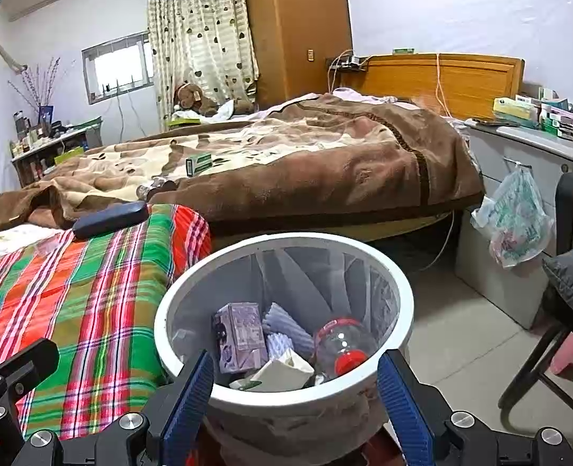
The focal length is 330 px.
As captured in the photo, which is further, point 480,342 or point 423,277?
point 423,277

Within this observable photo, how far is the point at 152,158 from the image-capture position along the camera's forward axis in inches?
48.93

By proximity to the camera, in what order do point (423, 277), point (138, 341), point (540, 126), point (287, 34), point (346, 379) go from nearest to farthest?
1. point (346, 379)
2. point (138, 341)
3. point (540, 126)
4. point (423, 277)
5. point (287, 34)

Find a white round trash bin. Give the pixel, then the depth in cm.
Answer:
(398,290), 28.0 cm

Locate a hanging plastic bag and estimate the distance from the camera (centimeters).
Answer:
[512, 221], 73.3 centimeters

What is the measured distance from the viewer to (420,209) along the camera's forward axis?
0.897 meters

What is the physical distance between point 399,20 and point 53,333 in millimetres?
2066

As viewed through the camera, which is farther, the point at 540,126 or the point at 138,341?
the point at 540,126

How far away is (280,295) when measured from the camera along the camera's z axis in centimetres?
40.3

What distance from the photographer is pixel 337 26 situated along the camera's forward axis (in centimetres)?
200.7

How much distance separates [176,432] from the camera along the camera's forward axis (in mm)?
71

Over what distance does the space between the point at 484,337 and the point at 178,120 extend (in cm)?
252.0

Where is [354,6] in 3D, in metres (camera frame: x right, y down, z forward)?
(0.463, -1.639, 1.895)

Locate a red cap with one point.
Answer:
(352,362)

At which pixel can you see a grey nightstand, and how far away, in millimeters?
[486, 158], 826 millimeters

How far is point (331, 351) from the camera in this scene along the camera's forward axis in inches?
11.20

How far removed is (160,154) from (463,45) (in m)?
1.457

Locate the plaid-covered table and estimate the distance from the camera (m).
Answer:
[88, 295], 0.329 m

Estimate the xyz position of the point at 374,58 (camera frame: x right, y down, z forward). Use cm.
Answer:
(52.8, -109.5, 177.2)

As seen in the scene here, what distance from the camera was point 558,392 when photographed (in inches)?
22.19

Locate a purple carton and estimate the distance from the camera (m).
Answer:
(240,335), 0.313 m

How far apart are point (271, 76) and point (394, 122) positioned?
154.2 centimetres

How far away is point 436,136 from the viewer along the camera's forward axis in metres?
0.963
